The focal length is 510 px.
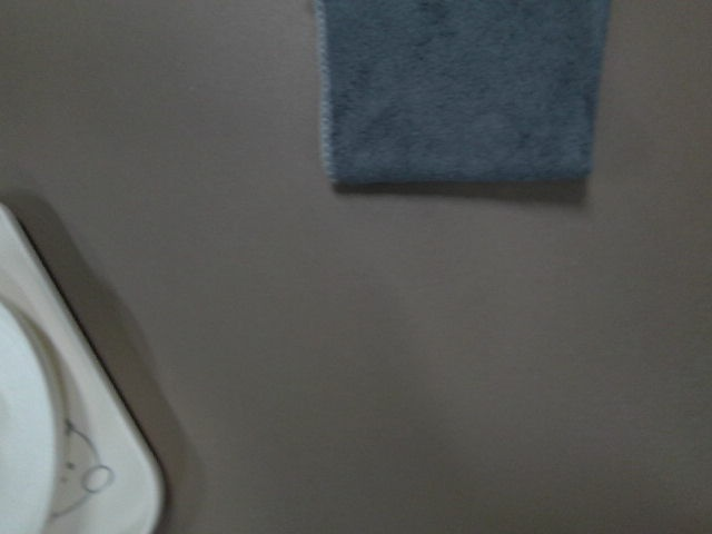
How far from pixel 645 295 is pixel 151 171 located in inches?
10.47

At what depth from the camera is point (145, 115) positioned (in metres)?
0.293

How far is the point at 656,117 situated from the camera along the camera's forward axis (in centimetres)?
24.3

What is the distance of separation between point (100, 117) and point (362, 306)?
0.189 metres

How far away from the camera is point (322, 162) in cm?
27.1

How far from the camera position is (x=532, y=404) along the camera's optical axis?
0.252 metres

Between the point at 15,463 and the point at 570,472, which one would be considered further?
the point at 15,463

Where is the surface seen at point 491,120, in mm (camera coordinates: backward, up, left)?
(-253, 71, -66)

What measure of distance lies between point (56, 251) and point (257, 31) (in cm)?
17.2

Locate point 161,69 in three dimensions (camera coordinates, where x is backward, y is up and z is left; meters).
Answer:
(-0.292, 0.111, 0.111)

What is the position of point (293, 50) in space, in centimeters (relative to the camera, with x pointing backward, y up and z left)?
(-27.7, 11.6, 3.5)

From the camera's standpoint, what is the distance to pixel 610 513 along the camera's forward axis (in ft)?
0.800

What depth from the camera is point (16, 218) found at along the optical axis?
0.307m

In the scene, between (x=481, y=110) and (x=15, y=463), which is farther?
(x=15, y=463)

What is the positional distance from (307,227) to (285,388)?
0.086 meters

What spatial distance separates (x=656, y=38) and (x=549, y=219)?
3.85 inches

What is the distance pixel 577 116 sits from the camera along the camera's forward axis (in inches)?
9.73

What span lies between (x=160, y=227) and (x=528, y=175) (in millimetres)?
199

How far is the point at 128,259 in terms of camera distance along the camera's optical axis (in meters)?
0.291

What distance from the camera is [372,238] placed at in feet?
0.870
